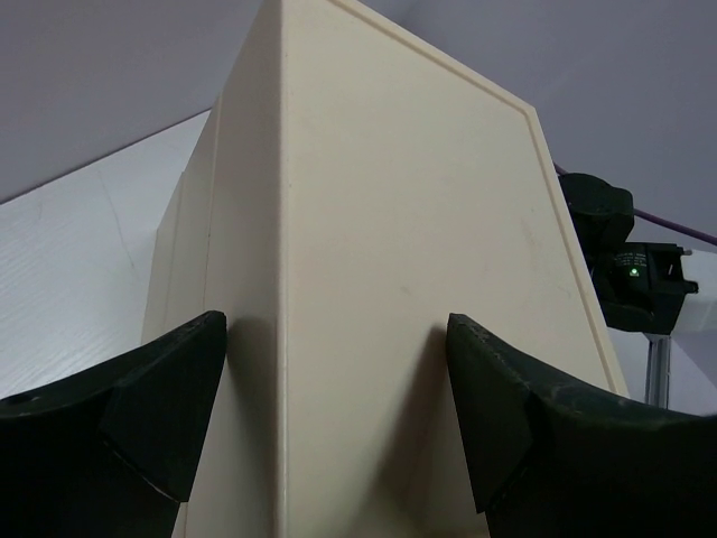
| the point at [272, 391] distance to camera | 112 millimetres |
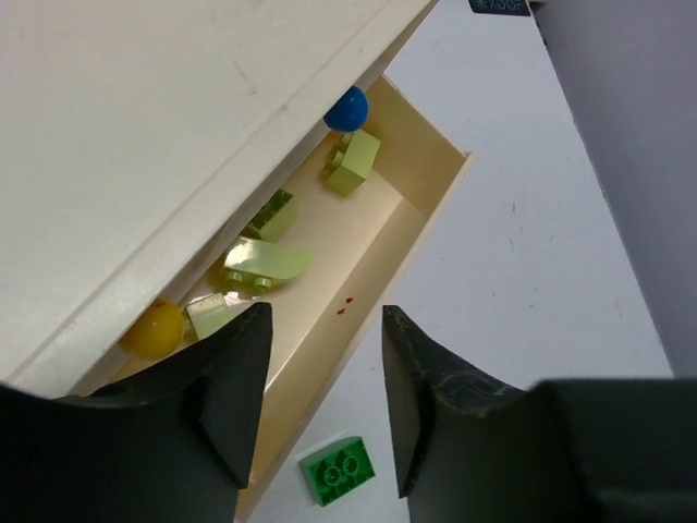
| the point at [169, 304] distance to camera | 129 millimetres |
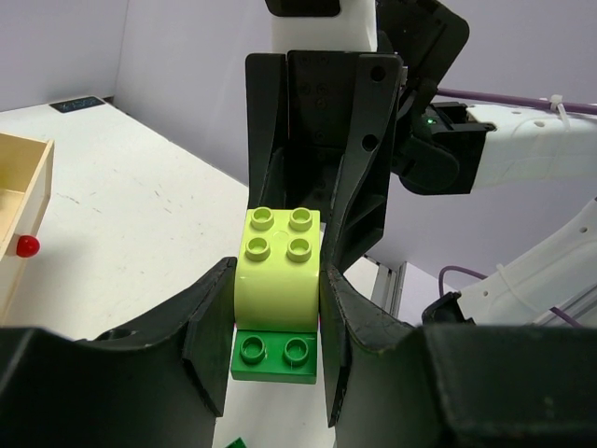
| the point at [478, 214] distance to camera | 684 millimetres |
